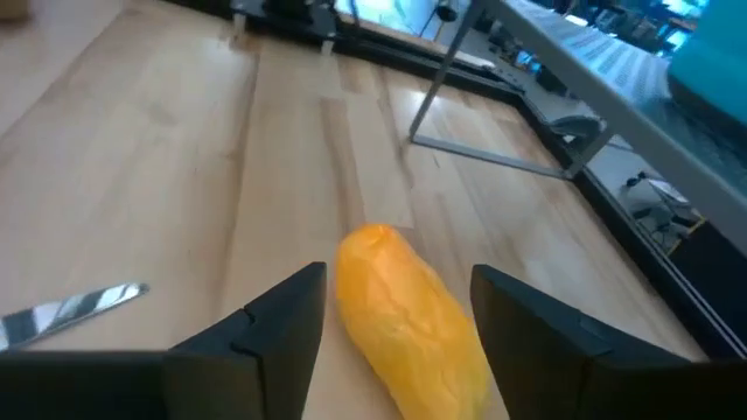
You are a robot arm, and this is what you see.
Prompt: Is the oblong yellow-orange fruit beyond where the jaws end up after a 3 centimetres advance along their pointing direction? Write 1 for yes and 0 for no.
Response: 1

Prompt: you're the gripper. is the knife @ (42, 320) less than 9.8 centimetres from your fingertips? Write 1 for yes and 0 for no.
Response: 0

Prompt: Which vertical adjustment, up or down in the camera picture, aims the jaws straight at the oblong yellow-orange fruit?
Response: Down

